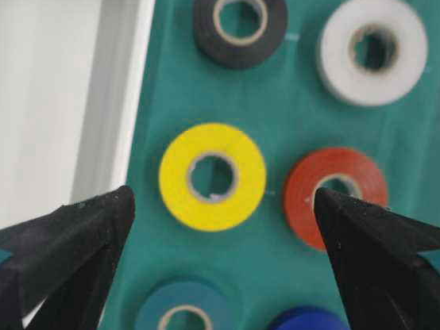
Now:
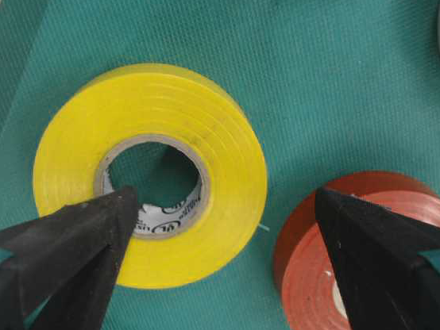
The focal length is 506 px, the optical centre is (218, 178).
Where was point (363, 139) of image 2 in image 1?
[304, 133]
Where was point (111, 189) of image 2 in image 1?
[194, 185]
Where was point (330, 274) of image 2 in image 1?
[309, 200]
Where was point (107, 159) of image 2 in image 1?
[190, 167]
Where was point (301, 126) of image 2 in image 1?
[272, 135]
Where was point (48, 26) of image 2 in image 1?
[151, 121]
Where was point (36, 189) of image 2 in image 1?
[162, 186]
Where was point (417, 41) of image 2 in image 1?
[311, 83]
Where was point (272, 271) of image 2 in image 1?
[284, 213]
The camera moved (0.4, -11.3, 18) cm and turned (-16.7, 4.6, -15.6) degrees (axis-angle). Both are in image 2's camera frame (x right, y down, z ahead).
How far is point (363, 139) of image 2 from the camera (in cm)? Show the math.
Match in image 1: (304, 133)
Lens distortion: small
Corrected for the turn = (304, 133) rotated by (16.7, -4.6, 15.6) degrees = (297, 1)
Shift in y = 1 - 139 = -138 px
Pixels from centre = 1 - 178 = -177 px
Depth = (focal length * move down - pixels from centre * move ahead) / shift = (506 * (-11.3) - (-177) * 18) / (-138) = (-5717.8 - (-3186)) / (-138) = -2531.8 / (-138) = 18.3 cm
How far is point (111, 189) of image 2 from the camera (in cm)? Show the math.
Match in image 1: (194, 185)
Lens distortion: small
Corrected for the turn = (194, 185) rotated by (16.7, -4.6, 15.6) degrees = (171, 22)
Shift in y = 22 - 189 = -167 px
Pixels from centre = 22 - 178 = -156 px
Depth = (focal length * move down - pixels from centre * move ahead) / shift = (506 * (-11.3) - (-156) * 18) / (-167) = (-5717.8 - (-2808)) / (-167) = -2909.8 / (-167) = 17.4 cm
